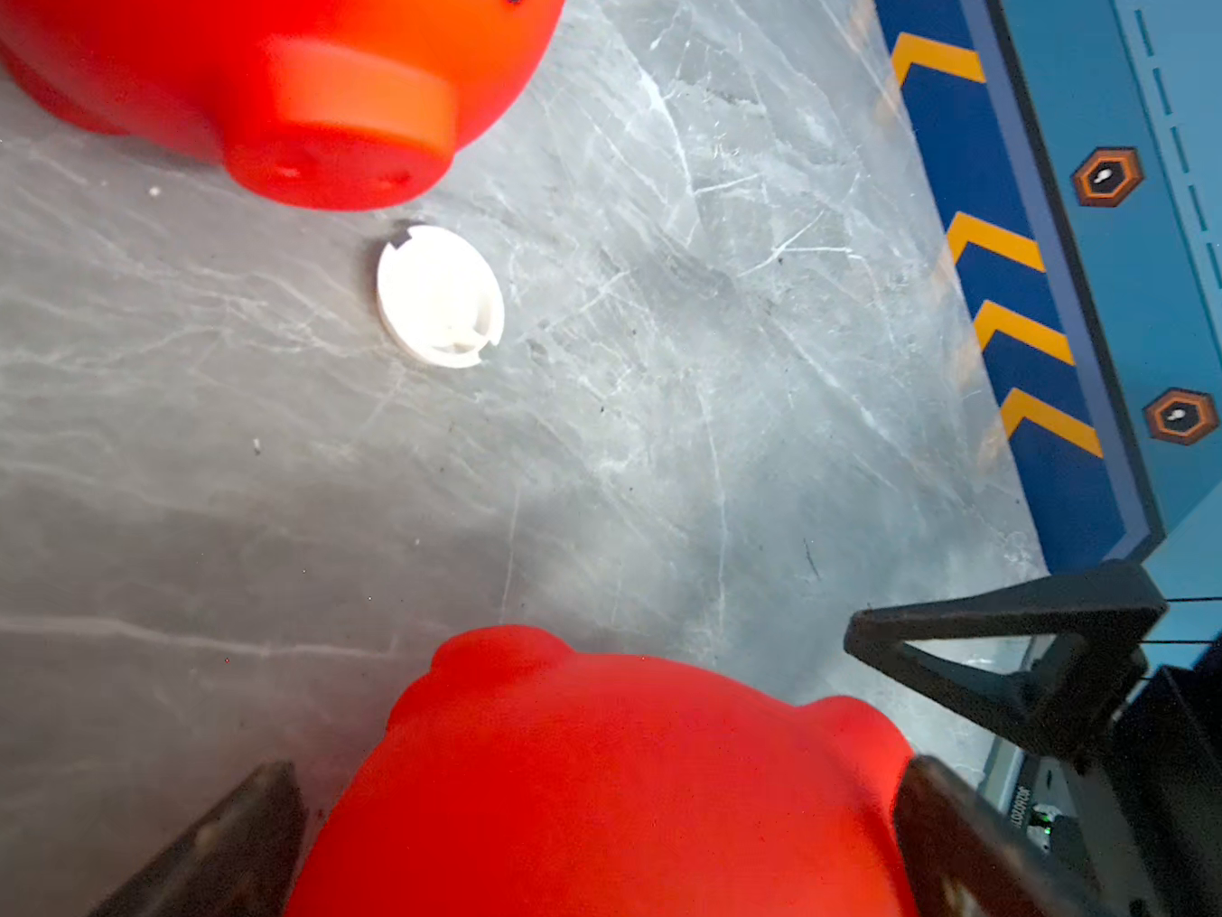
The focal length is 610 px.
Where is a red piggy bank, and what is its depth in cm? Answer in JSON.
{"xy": [600, 826], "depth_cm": 7.3}
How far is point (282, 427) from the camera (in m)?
0.133
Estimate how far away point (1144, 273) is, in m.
0.505
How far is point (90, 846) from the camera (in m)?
0.101
